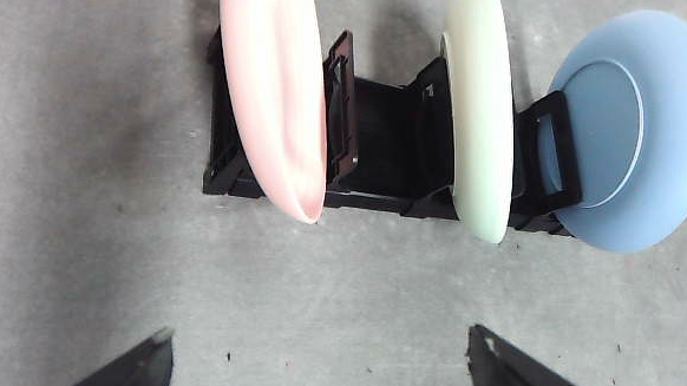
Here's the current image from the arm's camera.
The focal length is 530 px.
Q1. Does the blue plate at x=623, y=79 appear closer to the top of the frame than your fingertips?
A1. yes

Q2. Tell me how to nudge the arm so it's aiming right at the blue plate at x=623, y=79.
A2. 23 centimetres right, 2 centimetres up

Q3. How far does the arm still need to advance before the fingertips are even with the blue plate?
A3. 33 centimetres

